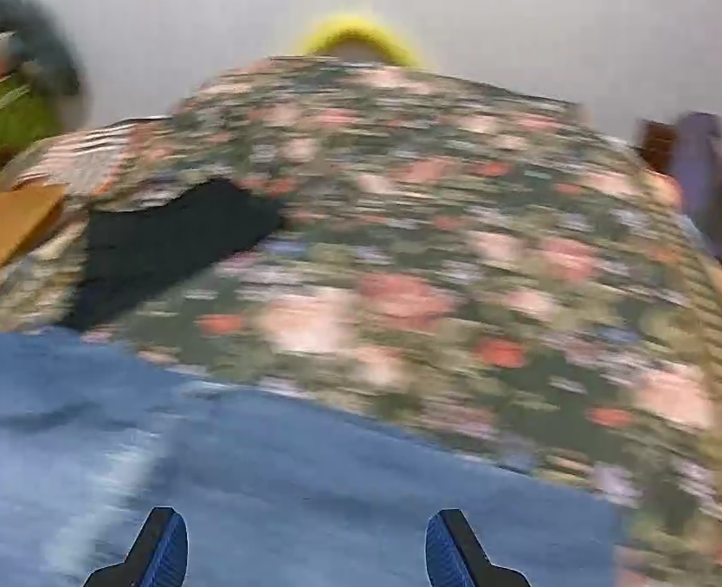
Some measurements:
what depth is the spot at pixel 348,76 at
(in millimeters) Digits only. 755
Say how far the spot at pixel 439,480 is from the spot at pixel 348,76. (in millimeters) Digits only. 666
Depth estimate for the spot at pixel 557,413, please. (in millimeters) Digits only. 330
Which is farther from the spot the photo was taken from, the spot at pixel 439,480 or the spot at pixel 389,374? spot at pixel 389,374
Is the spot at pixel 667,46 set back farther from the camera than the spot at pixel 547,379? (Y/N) Y
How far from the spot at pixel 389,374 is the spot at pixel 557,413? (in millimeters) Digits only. 117
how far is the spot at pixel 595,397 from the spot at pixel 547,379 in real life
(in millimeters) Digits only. 36
